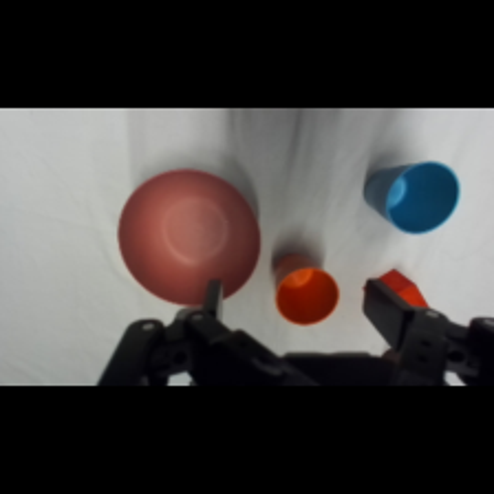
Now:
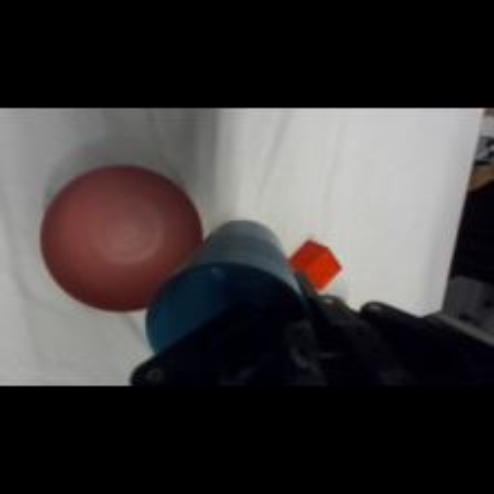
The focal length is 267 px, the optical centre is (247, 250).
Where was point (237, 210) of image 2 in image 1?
[307, 225]
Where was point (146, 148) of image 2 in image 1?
[224, 153]
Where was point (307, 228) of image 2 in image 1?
[396, 256]
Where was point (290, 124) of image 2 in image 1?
[390, 133]
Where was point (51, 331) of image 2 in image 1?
[124, 304]
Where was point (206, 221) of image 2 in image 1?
[272, 232]
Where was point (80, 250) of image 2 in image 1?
[153, 240]
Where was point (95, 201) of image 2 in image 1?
[172, 199]
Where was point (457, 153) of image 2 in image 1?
out of view
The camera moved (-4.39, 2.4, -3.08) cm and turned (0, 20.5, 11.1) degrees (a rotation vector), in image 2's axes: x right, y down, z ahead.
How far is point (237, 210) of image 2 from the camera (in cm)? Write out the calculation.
In image 1: (307, 225)
Lens distortion: small
Corrected for the turn = (307, 225) rotated by (0, -20.5, -11.1) degrees = (205, 224)
Parallax in x = 205 − 237 = -32 px
Pixels from centre = 205 − 247 = -42 px
Depth = (focal length × move right − pixels from centre × move ahead) / parallax = (267 × (-4.39) − (-42) × (-3.08)) / (-32) = (-1172.13 − 129.36) / (-32) = -1301.49 / (-32) = 40.7 cm
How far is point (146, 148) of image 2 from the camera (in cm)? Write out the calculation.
In image 1: (224, 153)
Lens distortion: small
Corrected for the turn = (224, 153) rotated by (0, -20.5, -11.1) degrees = (99, 159)
Parallax in x = 99 − 146 = -47 px
Pixels from centre = 99 − 247 = -148 px
Depth = (focal length × move right − pixels from centre × move ahead) / parallax = (267 × (-4.39) − (-148) × (-3.08)) / (-47) = (-1172.13 − 455.84) / (-47) = -1627.97 / (-47) = 34.6 cm
